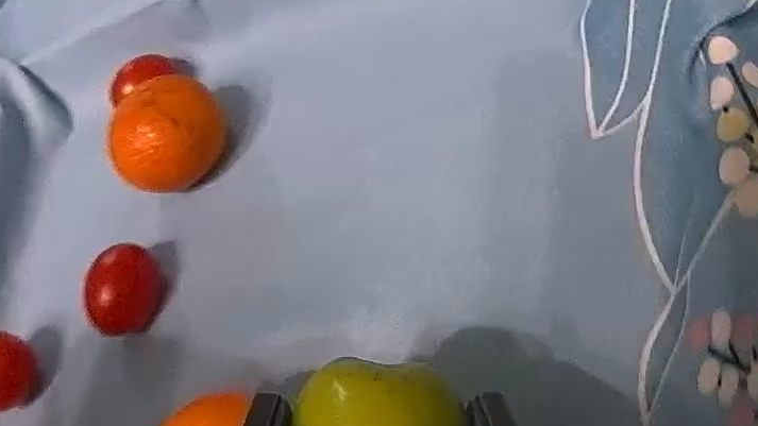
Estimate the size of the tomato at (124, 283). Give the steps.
Real size ≈ 2.8 cm
Edge pixels: (124, 243), (124, 334)
Apparent size = 334 - 243 = 91 px
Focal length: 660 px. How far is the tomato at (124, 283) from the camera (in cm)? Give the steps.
Depth = focal length × real size / apparent size = 660 × 2.8 / 91 = 20.3 cm
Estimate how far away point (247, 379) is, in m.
0.177
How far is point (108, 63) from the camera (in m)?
0.259
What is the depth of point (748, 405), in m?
0.099
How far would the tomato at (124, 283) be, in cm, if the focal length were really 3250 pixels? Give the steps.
Depth = focal length × real size / apparent size = 3250 × 2.8 / 91 = 100.0 cm
